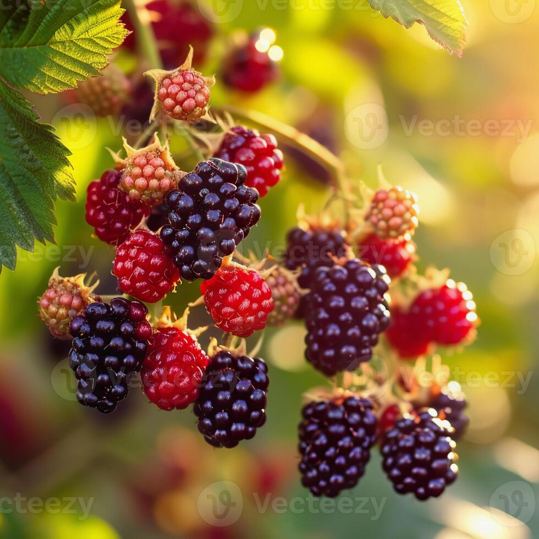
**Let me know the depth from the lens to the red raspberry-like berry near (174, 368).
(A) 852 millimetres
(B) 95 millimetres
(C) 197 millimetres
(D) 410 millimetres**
C

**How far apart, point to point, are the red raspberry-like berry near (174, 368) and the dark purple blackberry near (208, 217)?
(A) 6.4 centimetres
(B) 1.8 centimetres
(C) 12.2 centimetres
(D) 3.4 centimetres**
D

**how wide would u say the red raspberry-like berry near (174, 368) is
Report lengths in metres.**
0.013 metres

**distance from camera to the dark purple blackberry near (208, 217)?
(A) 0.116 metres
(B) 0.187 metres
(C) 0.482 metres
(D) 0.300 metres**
B

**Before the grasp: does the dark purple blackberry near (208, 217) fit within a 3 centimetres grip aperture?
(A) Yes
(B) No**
A

